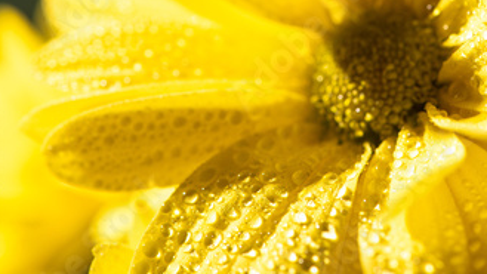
Estimate how far the yellow petal at x=170, y=57 lies from the yellow pollen disc at x=376, y=74 in the physical scene. A rough figure will do.
Answer: Estimated: 17 mm.
the depth at the yellow petal at x=170, y=57? A rough figure will do.
Answer: About 100 mm.
Tell me the width of the yellow pollen disc in the real world. A rough figure will do.
Answer: Probably around 11 mm.
